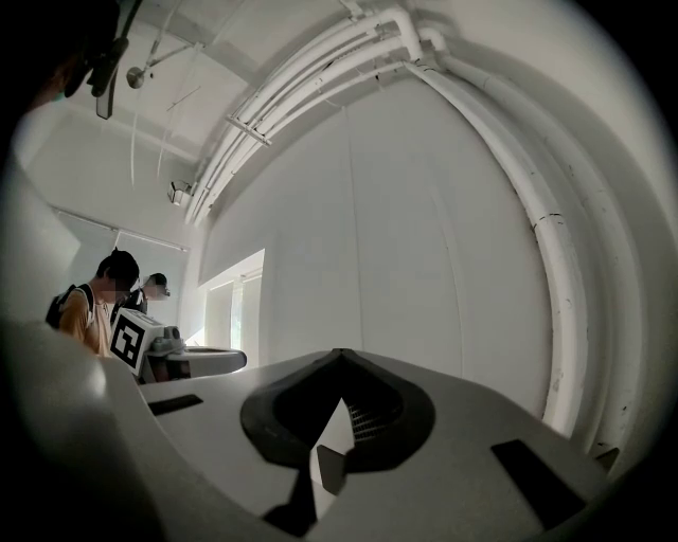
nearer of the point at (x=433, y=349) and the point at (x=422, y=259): The point at (x=433, y=349)
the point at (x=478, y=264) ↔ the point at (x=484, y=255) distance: 3.3 centimetres
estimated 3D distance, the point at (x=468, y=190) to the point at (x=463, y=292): 33.8 centimetres
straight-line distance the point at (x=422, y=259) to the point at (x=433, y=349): 26.7 centimetres
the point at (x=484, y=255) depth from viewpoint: 36.9 centimetres
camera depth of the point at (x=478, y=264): 37.6 centimetres
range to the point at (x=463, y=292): 38.5 centimetres
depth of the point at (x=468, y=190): 41.0 centimetres
